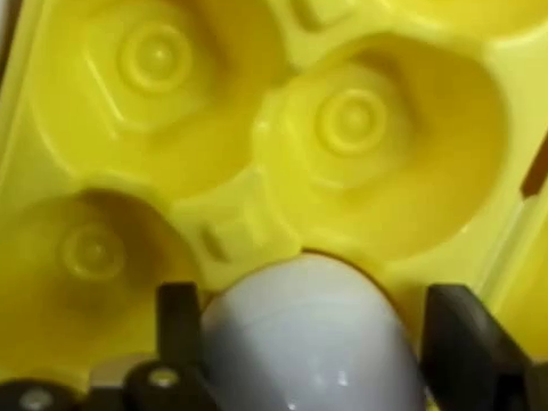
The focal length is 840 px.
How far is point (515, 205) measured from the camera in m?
0.17

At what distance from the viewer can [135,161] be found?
0.17m

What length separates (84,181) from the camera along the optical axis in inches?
6.45

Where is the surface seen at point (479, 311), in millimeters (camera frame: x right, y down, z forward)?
(37, 19, 157)

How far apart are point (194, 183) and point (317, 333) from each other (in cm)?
3.8

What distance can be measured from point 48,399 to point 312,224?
0.08 m

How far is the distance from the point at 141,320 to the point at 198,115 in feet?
0.16

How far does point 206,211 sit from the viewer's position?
6.46 inches

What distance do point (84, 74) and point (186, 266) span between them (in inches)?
1.76

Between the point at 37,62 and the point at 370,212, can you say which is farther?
the point at 370,212

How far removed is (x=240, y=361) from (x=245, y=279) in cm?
1.8

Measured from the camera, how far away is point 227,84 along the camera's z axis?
17.6 cm

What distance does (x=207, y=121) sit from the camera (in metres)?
0.18

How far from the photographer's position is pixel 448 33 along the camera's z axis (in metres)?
0.17

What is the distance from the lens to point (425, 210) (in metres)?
0.18

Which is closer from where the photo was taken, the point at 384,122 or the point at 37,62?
the point at 37,62

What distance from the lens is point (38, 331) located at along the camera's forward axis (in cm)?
18.0

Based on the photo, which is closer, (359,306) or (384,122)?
(359,306)

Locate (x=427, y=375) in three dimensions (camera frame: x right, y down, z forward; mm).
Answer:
(31, 35, 173)

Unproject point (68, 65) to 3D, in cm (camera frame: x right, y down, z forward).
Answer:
(-4.0, -2.8, 16.2)
